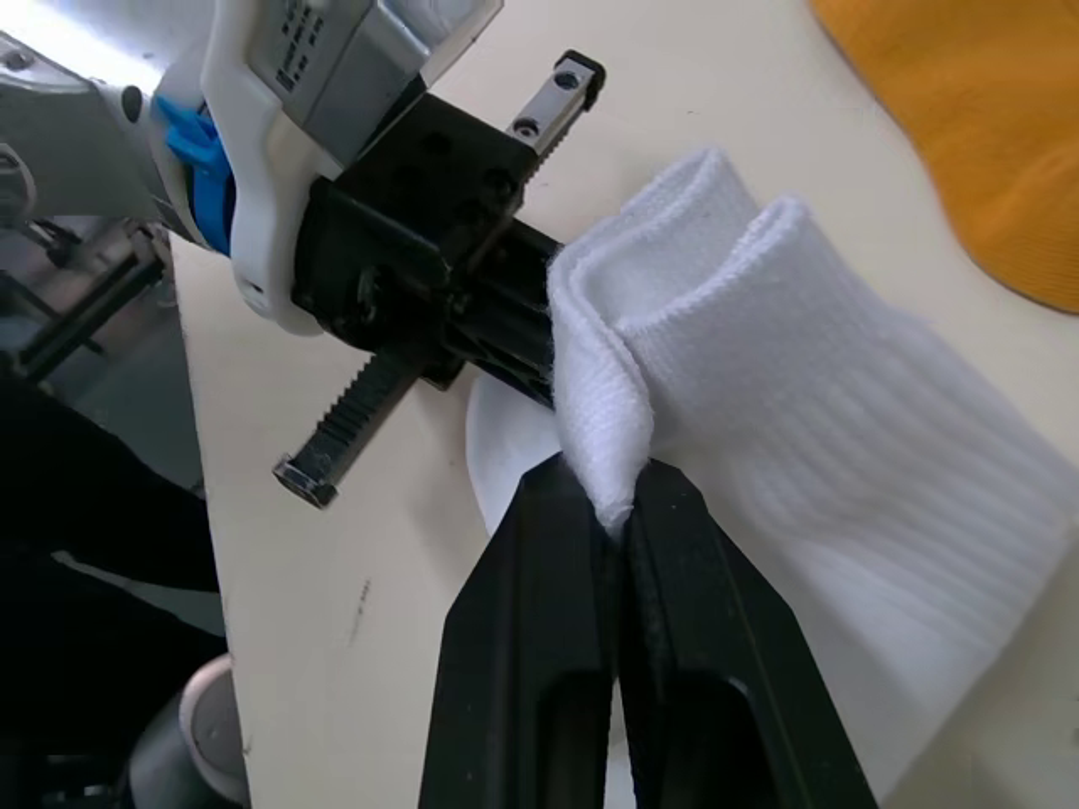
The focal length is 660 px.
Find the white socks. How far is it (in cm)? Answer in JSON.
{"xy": [808, 457], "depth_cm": 9.2}
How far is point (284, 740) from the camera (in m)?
0.167
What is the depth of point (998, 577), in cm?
10.0
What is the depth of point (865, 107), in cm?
18.4
